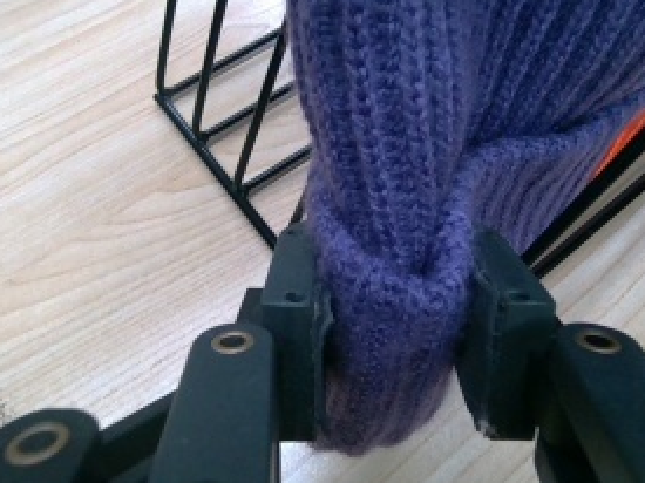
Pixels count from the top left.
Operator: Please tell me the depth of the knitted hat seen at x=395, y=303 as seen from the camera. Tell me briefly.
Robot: Approximately 7.0 cm.
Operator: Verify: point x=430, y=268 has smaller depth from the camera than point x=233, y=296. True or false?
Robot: True.
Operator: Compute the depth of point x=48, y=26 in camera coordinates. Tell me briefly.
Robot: Approximately 24.6 cm.
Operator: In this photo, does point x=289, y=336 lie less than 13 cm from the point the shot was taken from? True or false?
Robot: True.
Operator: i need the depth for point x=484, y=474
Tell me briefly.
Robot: Around 15.6 cm.
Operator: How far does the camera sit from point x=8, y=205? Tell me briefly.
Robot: Somewhere near 20.3 cm.
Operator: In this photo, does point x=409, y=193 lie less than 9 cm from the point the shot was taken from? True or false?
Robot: True.
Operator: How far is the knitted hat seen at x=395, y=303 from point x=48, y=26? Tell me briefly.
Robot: ~25.3 cm
